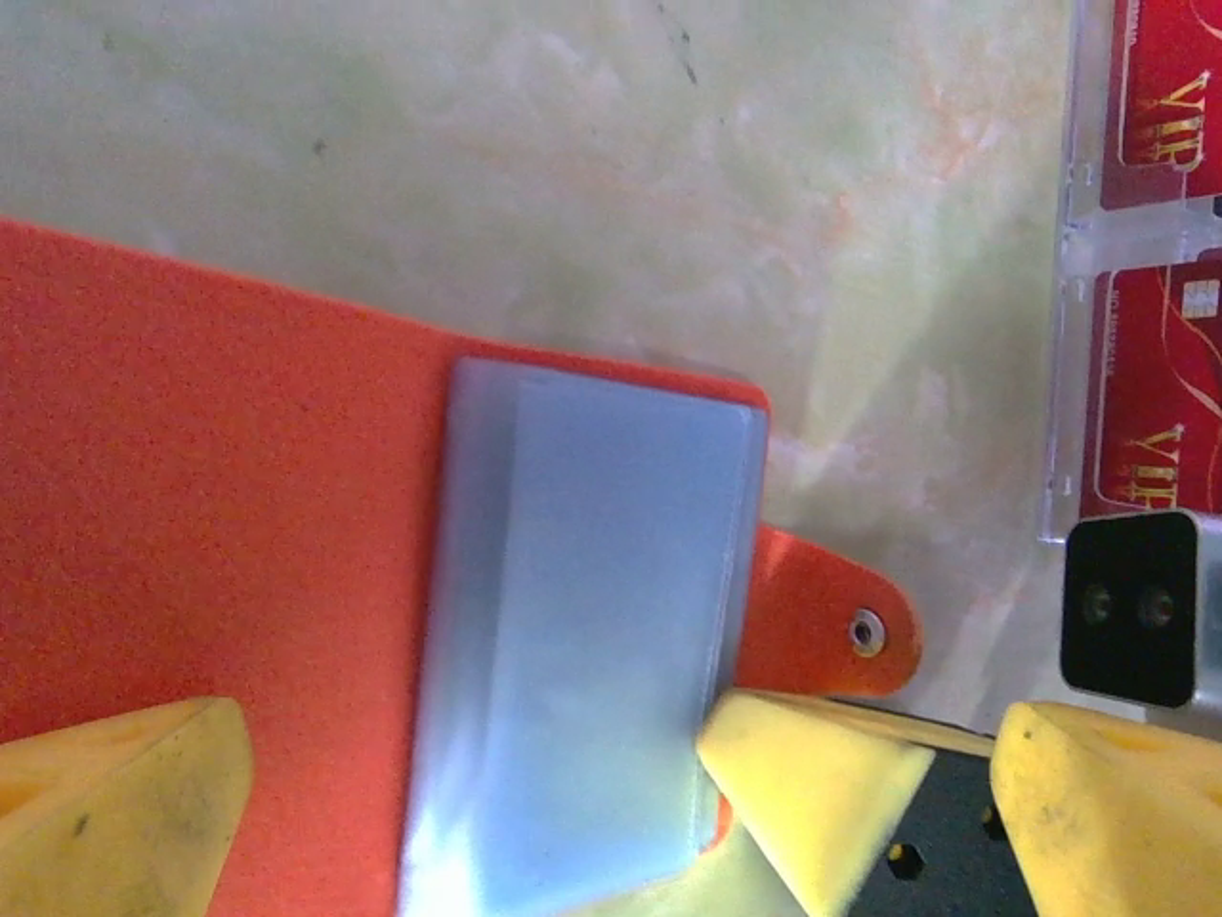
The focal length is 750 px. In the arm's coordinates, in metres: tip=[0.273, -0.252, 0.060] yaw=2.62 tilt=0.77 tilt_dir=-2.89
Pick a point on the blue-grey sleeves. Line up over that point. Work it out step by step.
Blue-grey sleeves: pixel (575, 612)
Going straight down, the gripper lands at: (528, 649)
Offset right in the picture ~ 0.009 m
Offset up in the picture ~ 0.005 m
Picture right, in the arm's axes = (cos(yaw), sin(yaw)) = (cos(2.62), sin(2.62)) = (-0.867, 0.498)
Picture up, in the arm's axes = (-sin(yaw), cos(yaw)) = (-0.498, -0.867)
Move = offset right * picture right + offset up * picture up = 0.009 * (-0.867, 0.498) + 0.005 * (-0.498, -0.867) = (-0.010, 0.000) m
Target = tip + move = (0.273, -0.252) + (-0.010, 0.000) = (0.263, -0.252) m
Distance to move = sqrt((-0.010)**2 + 0.000**2) = 0.010 m
Lined up before moving (within 0.02 m)? 0.010 < 0.02, so yes
